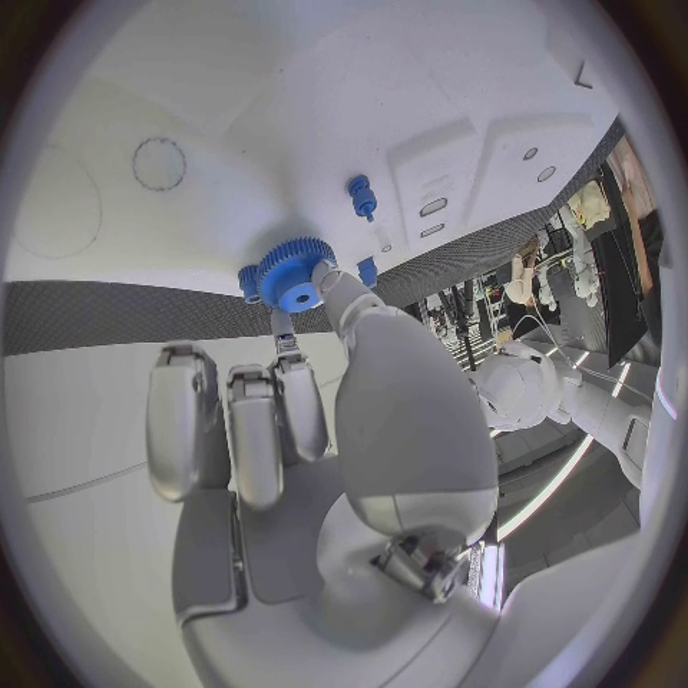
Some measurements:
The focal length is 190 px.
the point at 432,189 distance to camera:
11.1 centimetres
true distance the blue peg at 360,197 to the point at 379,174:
1.7 centimetres
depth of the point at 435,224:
15.7 centimetres
